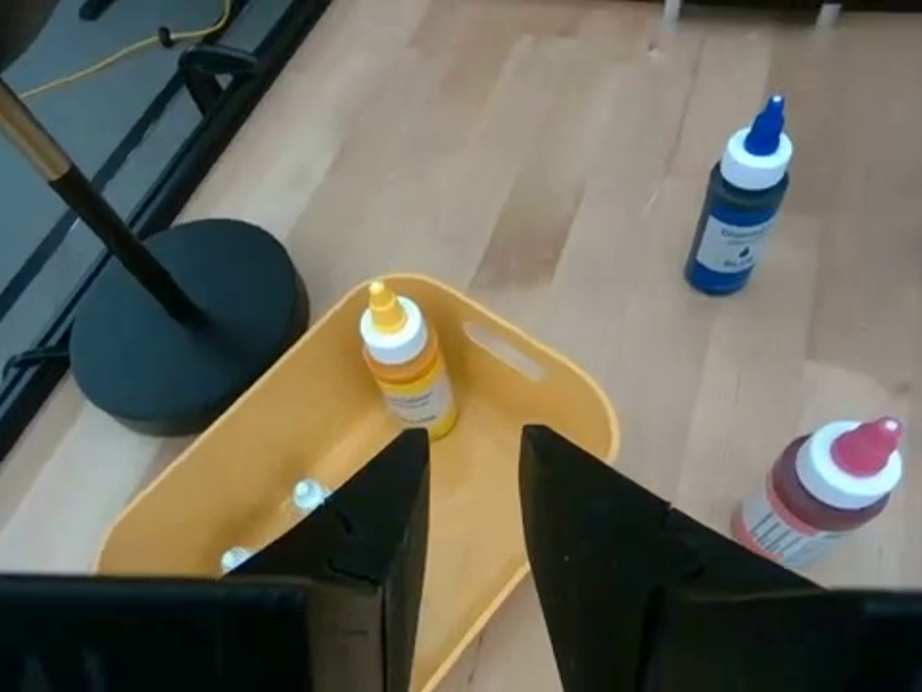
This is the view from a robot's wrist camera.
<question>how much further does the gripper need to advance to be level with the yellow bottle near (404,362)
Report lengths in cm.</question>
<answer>15.6</answer>
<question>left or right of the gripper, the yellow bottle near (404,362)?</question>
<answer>left</answer>
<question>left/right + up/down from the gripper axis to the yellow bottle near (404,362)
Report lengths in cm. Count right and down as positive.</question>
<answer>[-1.1, 4.1]</answer>
